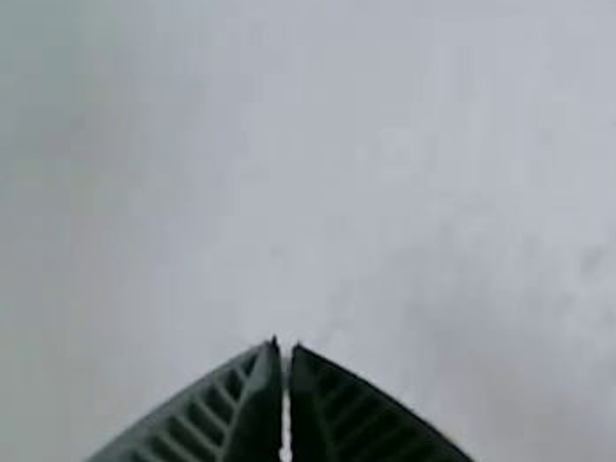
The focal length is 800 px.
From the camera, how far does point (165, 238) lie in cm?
27.9

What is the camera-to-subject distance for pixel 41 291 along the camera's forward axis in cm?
28.3

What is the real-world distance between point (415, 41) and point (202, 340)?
0.12 meters

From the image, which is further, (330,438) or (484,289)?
(484,289)

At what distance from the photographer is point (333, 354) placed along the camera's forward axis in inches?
10.61

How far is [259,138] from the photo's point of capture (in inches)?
10.96

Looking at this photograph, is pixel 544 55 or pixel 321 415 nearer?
pixel 321 415

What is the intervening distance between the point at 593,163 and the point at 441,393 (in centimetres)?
9.1

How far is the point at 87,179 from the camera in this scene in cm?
28.4

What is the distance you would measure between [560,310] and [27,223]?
18.5cm

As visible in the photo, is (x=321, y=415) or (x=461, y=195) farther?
(x=461, y=195)

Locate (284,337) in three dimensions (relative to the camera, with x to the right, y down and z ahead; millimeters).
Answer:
(-8, 36, 271)

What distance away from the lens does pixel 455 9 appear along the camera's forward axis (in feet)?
0.90

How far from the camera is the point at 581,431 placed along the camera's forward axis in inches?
10.27

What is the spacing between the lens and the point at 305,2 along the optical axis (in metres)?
0.28

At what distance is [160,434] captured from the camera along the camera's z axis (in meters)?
0.10

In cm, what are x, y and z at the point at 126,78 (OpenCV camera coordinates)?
(-6.5, -5.4, 28.5)

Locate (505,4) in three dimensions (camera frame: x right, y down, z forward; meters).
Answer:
(0.067, -0.077, 0.273)

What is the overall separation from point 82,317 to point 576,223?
17.0 cm

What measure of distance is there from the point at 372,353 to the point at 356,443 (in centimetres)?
16.2
